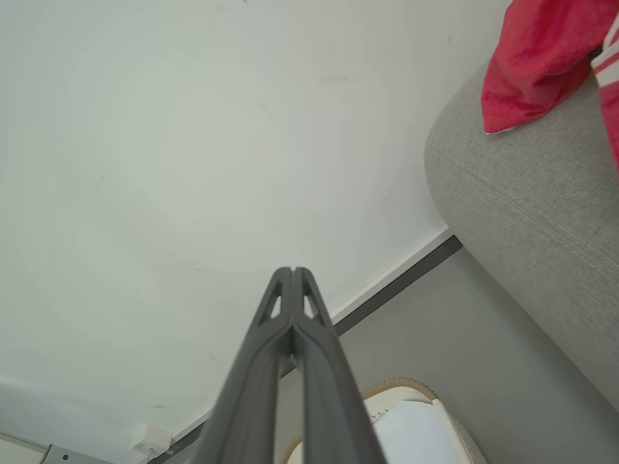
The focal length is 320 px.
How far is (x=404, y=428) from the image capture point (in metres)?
0.437

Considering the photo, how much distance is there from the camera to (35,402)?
785mm

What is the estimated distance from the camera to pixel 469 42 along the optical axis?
0.499m

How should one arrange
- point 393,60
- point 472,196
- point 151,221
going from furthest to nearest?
point 151,221 > point 393,60 > point 472,196

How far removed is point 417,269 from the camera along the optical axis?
27.59 inches

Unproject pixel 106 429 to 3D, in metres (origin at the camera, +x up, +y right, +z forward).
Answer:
(-0.609, -0.628, 0.875)

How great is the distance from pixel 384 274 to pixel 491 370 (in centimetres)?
27.5

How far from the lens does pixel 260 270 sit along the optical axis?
0.658m

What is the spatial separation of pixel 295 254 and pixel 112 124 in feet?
1.279

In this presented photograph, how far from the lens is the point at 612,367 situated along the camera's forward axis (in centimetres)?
19.6

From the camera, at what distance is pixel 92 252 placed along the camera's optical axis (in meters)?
0.589

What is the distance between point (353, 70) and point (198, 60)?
230 millimetres

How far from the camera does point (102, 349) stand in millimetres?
715

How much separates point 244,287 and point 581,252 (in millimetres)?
580

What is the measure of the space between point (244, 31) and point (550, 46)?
0.380m

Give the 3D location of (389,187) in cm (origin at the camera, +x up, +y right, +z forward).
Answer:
(8.2, 14.8, 60.4)

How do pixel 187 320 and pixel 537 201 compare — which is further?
pixel 187 320

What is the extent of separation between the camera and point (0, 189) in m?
0.510

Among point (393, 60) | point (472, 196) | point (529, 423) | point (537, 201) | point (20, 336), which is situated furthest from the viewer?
point (20, 336)

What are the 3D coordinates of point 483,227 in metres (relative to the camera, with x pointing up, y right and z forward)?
(0.004, 0.169, 0.314)

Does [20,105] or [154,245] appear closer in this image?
[20,105]

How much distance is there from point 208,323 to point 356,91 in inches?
22.53

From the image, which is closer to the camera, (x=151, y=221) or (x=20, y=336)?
(x=151, y=221)
